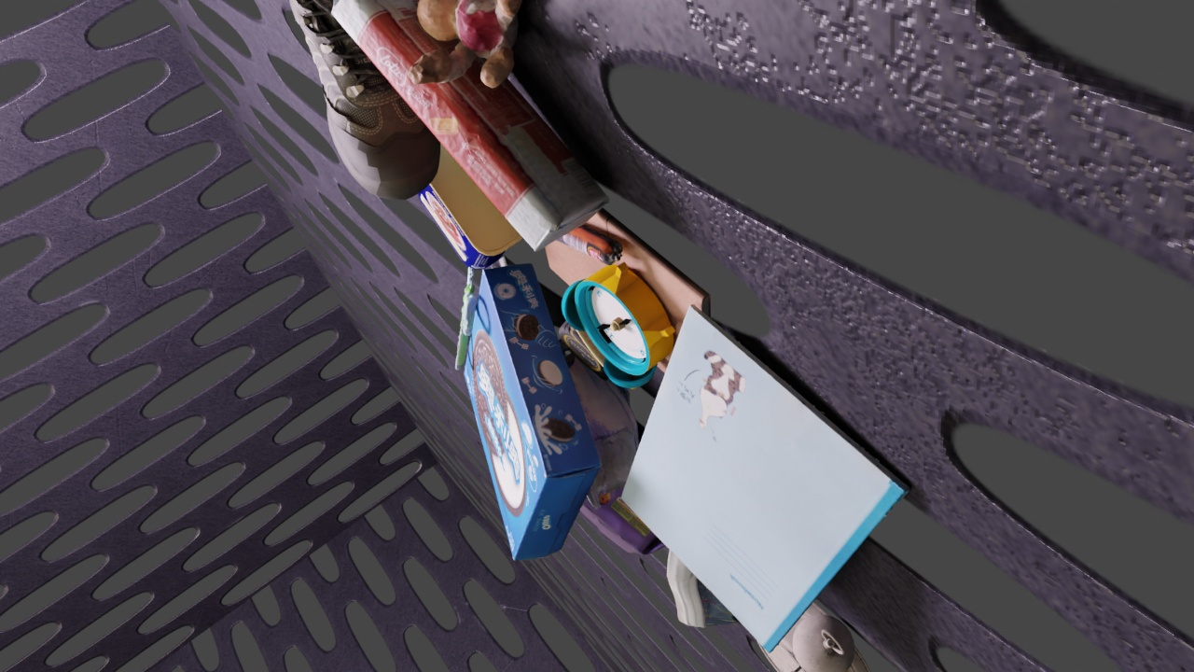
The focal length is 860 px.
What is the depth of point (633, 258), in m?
0.68
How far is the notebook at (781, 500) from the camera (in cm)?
63.1
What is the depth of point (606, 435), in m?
0.86
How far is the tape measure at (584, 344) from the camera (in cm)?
78.7
